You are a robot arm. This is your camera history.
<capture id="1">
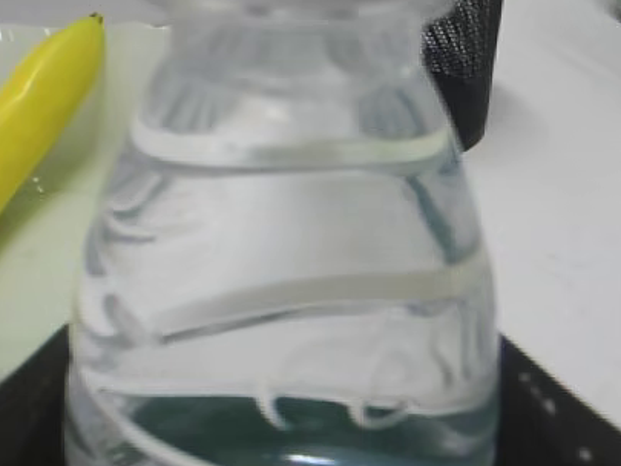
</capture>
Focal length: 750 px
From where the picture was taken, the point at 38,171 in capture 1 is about 326 mm away.
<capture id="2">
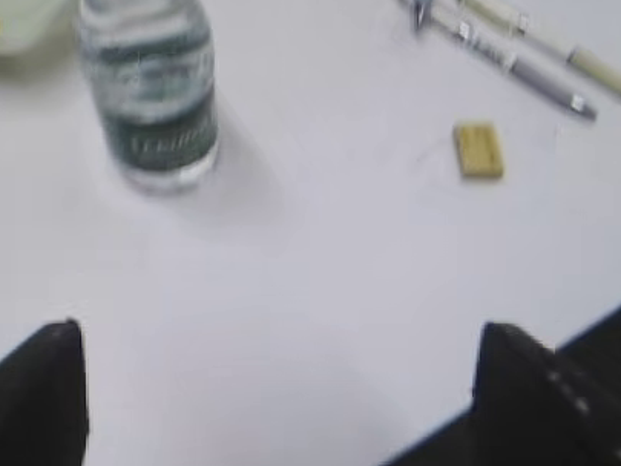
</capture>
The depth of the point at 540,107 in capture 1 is 387 mm.
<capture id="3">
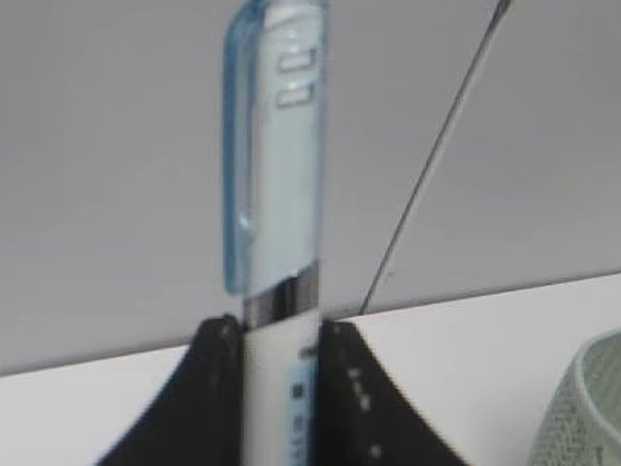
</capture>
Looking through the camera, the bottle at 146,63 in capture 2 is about 296 mm away.
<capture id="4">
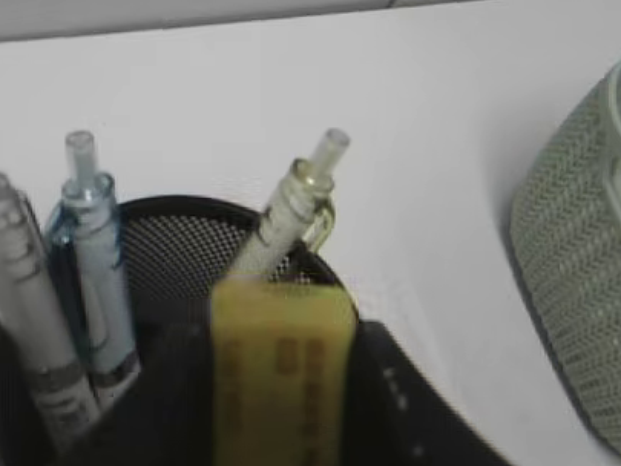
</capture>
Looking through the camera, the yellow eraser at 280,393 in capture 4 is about 108 mm away.
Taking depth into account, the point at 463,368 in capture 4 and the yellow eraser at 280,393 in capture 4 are 199 mm apart.
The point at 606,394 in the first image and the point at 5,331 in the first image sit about 206 mm from each other.
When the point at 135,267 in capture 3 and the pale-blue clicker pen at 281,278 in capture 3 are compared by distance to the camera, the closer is the pale-blue clicker pen at 281,278 in capture 3.
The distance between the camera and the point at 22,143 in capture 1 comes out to 305 mm.
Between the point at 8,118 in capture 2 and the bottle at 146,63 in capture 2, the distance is 153 mm.
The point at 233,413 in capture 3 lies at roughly 99 mm from the camera.
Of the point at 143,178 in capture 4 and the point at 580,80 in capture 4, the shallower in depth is the point at 143,178 in capture 4.
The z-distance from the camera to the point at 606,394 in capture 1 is 254 mm.
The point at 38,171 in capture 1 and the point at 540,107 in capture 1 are 246 mm apart.
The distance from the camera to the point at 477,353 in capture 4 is 300 mm.
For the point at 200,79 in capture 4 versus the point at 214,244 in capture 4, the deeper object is the point at 200,79 in capture 4.
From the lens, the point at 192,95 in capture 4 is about 306 mm away.
